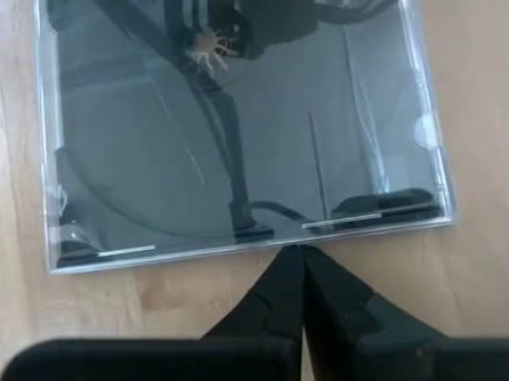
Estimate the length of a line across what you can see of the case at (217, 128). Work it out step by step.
True size ~ 12.9 cm
Edge pixels: (43, 137), (436, 117)
Size in pixels = sqrt((436 - 43)**2 + (137 - 117)**2) = 394 px
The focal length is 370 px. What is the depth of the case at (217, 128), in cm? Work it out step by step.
Depth = focal length * true size / size in pixels = 370 * 12.9 / 394 = 12.1 cm
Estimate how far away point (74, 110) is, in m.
0.127
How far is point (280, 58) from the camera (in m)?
0.112
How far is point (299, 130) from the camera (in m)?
0.109
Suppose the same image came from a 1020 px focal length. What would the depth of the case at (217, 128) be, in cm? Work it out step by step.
Depth = focal length * true size / size in pixels = 1020 * 12.9 / 394 = 33.4 cm
